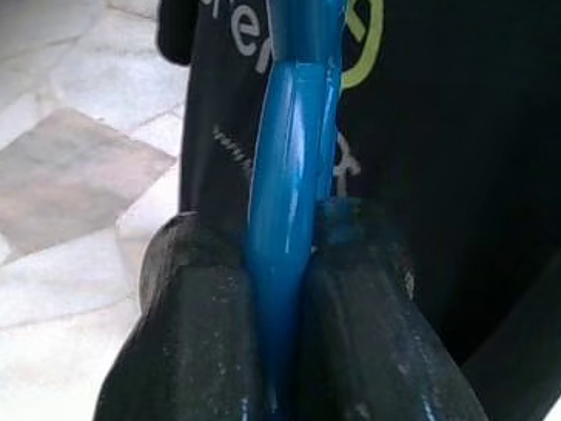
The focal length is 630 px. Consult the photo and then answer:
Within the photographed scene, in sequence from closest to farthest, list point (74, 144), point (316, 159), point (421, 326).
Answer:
1. point (421, 326)
2. point (316, 159)
3. point (74, 144)

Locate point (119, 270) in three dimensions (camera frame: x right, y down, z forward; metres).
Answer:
(-0.240, 0.090, 0.915)

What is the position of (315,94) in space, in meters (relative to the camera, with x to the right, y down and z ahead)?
(0.005, -0.017, 0.092)

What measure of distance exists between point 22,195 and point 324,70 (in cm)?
98.2

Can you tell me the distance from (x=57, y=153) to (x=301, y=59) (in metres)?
1.005

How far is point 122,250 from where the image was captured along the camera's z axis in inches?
36.73

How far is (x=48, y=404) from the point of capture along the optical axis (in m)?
0.811

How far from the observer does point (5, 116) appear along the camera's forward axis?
41.75 inches

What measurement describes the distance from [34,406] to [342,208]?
83.1cm

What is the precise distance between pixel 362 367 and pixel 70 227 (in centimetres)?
95.1

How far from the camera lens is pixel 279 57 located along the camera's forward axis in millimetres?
93

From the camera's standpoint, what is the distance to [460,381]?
6.5 cm

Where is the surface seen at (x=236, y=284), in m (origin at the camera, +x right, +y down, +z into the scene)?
(-0.005, 0.009, 0.075)

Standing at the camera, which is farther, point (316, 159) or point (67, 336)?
point (67, 336)

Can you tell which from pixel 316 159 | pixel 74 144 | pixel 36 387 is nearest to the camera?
pixel 316 159

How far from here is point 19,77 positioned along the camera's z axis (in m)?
1.107

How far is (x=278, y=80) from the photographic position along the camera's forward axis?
9.2 centimetres

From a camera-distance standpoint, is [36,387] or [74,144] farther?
[74,144]

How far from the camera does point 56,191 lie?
0.982 m

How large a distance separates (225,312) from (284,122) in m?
0.033

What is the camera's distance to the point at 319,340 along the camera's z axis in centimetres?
6.9

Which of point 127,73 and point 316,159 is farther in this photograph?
point 127,73

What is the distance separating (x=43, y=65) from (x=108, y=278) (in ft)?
1.528
